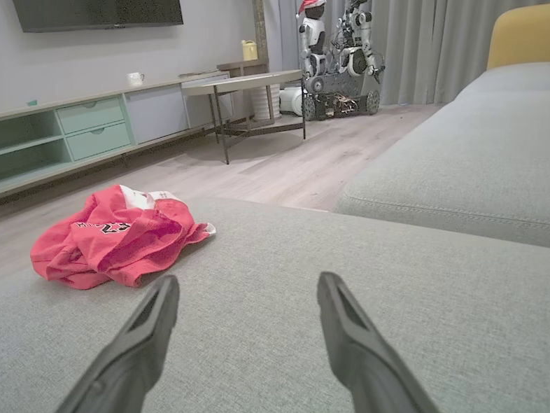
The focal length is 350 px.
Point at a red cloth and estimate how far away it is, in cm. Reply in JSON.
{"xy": [122, 239], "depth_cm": 33.9}
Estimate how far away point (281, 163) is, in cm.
202.9
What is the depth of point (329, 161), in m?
1.938
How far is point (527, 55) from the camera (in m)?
2.052
